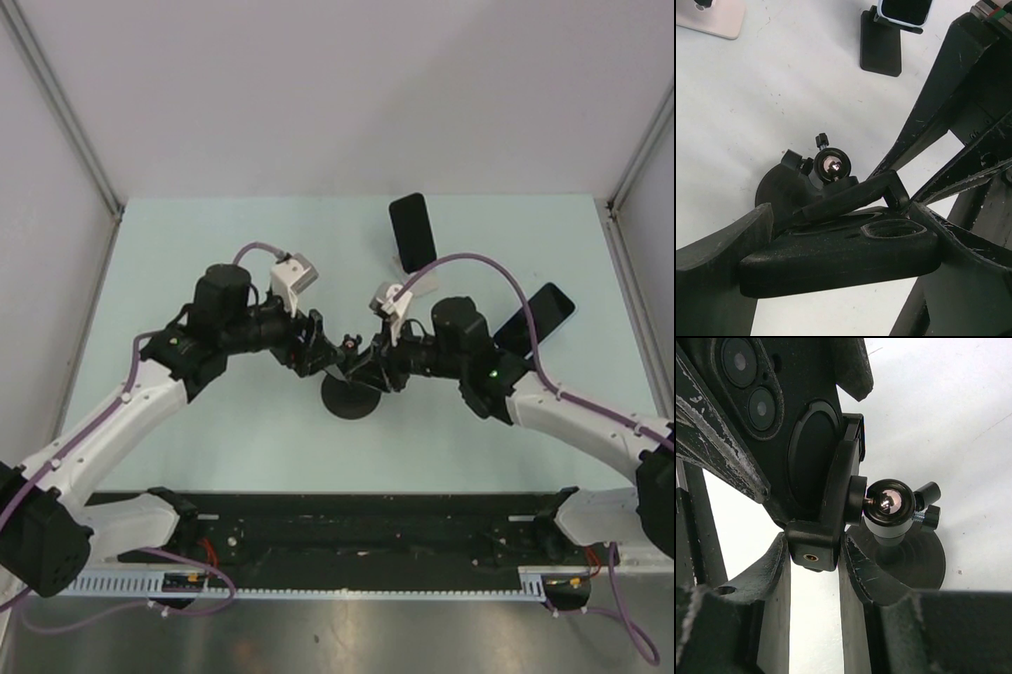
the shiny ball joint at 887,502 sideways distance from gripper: 37mm right.
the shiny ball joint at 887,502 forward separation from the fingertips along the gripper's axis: 11mm.
